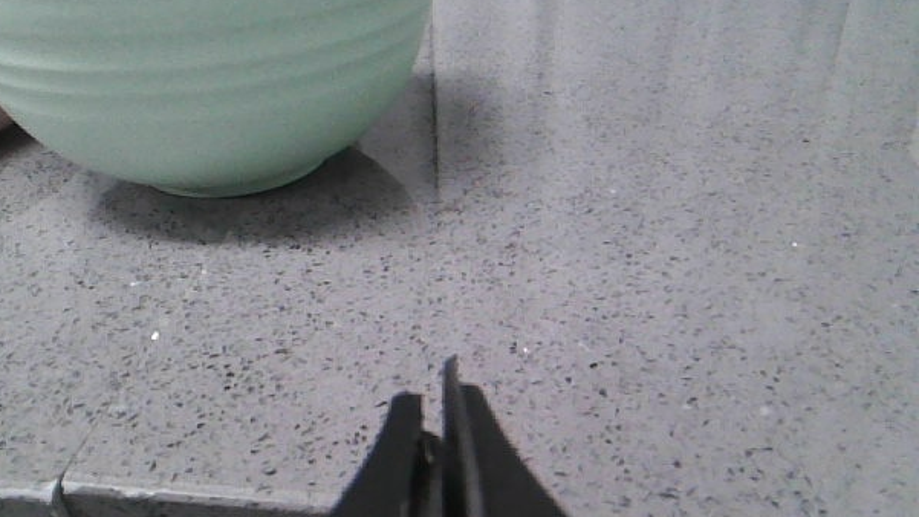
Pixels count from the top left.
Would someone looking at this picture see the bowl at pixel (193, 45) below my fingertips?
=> No.
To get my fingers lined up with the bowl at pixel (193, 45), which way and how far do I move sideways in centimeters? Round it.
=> That's 7 centimetres left.
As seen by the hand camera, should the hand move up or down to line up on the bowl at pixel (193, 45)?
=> Nudge it up.
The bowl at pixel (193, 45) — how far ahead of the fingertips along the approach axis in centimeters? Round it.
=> About 14 centimetres.
